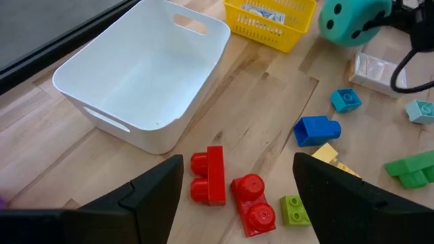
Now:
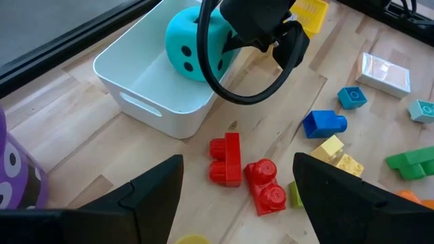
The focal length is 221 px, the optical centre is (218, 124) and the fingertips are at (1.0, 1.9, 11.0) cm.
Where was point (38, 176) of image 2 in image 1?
out of view
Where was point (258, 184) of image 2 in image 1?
[244, 202]
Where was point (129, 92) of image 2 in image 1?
[93, 108]
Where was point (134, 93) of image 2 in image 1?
[98, 109]
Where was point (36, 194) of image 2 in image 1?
out of view
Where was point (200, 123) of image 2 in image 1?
[180, 135]
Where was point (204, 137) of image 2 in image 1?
[186, 151]
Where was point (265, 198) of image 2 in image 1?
[252, 217]
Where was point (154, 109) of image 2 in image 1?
[122, 125]
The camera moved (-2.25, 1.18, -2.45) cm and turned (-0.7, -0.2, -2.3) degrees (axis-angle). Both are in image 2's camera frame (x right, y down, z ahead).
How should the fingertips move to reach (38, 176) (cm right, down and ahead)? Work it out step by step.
Same point in image 1: out of view, so can't triangulate
Depth ≈ 21.8 cm
Right of the camera ≈ -18.1 cm
Down from the camera ≈ 5.2 cm
From the fingertips = (right, down, depth) - fingertips = (-18.1, 5.2, 21.8) - (1.0, 1.9, 11.0) = (-19.1, 3.3, 10.8) cm
Is that point where the fingertips would close? no
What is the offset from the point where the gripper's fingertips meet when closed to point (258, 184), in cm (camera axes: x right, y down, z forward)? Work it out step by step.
Same point in image 1: (244, 202)
Lens distortion: small
Without the rotation = (244, 202) rotated by (0.7, 0.2, 2.3) degrees = (242, 200)
Shift in x = 242 - 258 = -16 px
Pixels from centre = 242 - 218 = 24 px
Depth = (focal length · move right - pixels from centre · move ahead) / shift = (221 · (-2.25) - 24 · (-2.45)) / (-16) = (-497.25 - (-58.8)) / (-16) = -438.45 / (-16) = 27.4 cm
Right of the camera = (x - centre x) · depth / focal length = (258 - 218) · 27.4 / 221 = 5.0 cm
Down from the camera = (y - centre y) · depth / focal length = (184 - 124) · 27.4 / 221 = 7.4 cm
From the fingertips = (right, down, depth) - fingertips = (5.0, 7.4, 27.4) - (1.0, 1.9, 11.0) = (4.0, 5.5, 16.4) cm
Is that point where the fingertips would close? no
